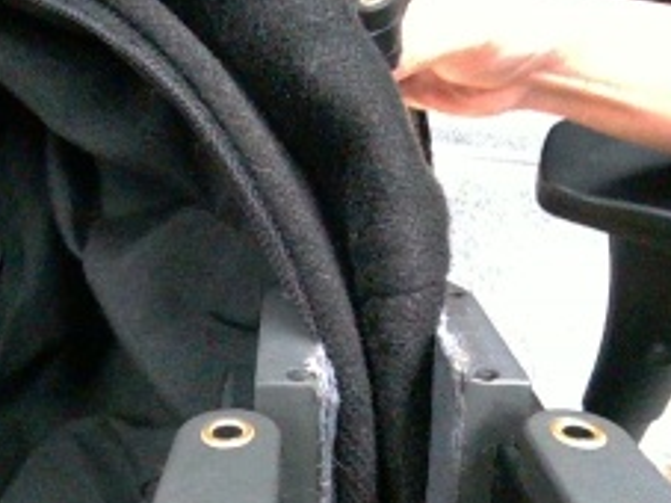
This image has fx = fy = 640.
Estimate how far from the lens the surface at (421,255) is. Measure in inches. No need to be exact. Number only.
3
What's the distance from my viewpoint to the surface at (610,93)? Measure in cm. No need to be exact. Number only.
30
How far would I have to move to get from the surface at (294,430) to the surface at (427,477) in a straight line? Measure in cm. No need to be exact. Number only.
2
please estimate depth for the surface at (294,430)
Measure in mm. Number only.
80
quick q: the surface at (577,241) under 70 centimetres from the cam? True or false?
false
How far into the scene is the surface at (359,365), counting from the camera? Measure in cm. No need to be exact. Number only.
9
